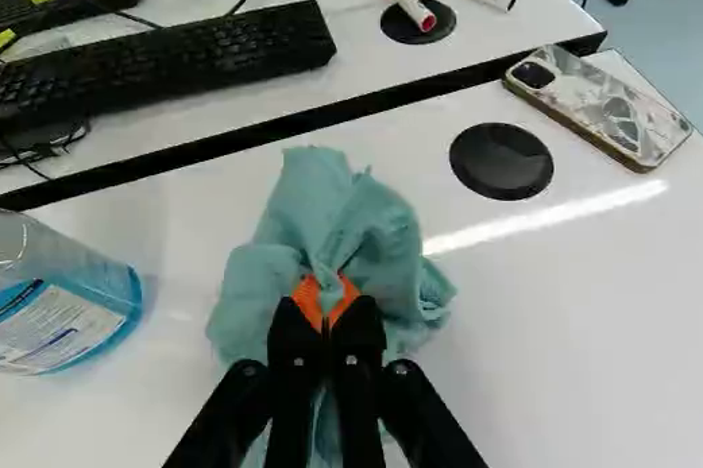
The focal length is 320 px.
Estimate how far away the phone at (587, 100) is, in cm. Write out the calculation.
Actual size ≈ 16.1 cm
Opposite edges: (521, 61), (672, 151)
Size in pixels = sqrt((672 - 521)^2 + (151 - 61)^2) = 176 px
Distance = focal length * actual size / size in pixels = 320 * 16.1 / 176 = 29.3 cm
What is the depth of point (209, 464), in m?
0.093
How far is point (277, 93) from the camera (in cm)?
36.3
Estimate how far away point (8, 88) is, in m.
0.365
